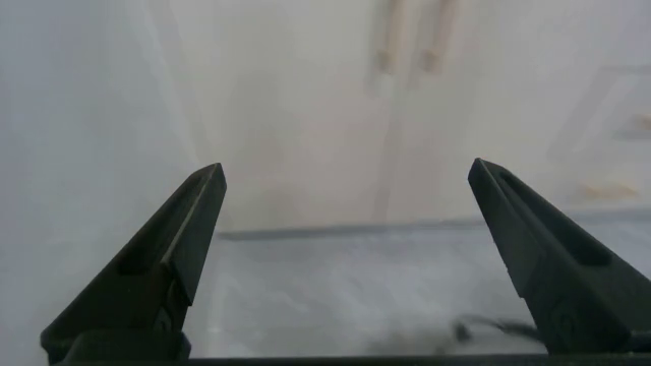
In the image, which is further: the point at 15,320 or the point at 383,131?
the point at 383,131

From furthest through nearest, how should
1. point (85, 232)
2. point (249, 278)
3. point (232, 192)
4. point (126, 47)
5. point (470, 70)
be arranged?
point (249, 278)
point (232, 192)
point (470, 70)
point (126, 47)
point (85, 232)

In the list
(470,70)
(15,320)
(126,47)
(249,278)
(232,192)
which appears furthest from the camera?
(249,278)

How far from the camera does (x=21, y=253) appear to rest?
277 millimetres

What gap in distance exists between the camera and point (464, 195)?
854 mm

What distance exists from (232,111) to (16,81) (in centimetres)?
34.4

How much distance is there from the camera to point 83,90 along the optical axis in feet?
1.14

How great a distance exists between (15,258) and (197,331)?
52.9 centimetres

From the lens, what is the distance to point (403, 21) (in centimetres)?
52.3

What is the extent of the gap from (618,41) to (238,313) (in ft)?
3.22

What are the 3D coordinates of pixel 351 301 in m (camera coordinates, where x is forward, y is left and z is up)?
(0.847, -0.069, -0.297)

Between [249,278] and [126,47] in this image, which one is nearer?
[126,47]

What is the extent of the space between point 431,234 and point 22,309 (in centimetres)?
91.7

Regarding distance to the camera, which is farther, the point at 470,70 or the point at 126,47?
the point at 470,70

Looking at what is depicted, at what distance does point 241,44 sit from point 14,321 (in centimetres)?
44.2

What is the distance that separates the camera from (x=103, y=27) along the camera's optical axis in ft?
1.25

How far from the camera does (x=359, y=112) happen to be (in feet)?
2.08

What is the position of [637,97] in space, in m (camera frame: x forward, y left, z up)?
(0.689, -0.670, 0.192)

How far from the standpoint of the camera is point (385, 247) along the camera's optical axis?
37.45 inches

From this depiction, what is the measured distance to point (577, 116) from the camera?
70.9 cm

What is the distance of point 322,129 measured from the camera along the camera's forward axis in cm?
65.4

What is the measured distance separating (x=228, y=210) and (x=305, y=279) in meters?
0.28

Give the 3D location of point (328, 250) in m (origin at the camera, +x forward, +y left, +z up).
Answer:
(0.934, -0.009, -0.182)
